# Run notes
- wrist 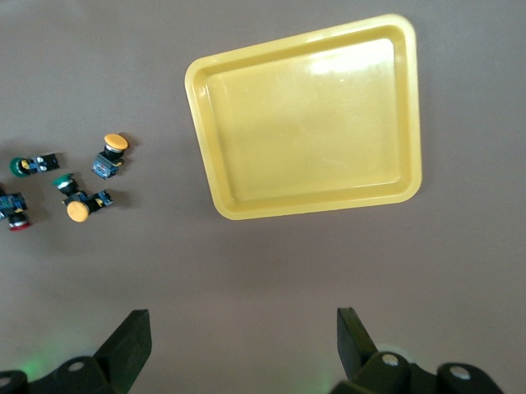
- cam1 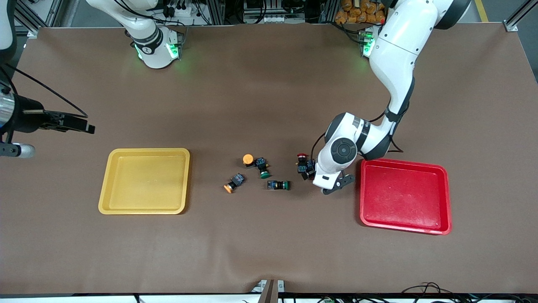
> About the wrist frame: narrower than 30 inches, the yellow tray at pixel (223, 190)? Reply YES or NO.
YES.
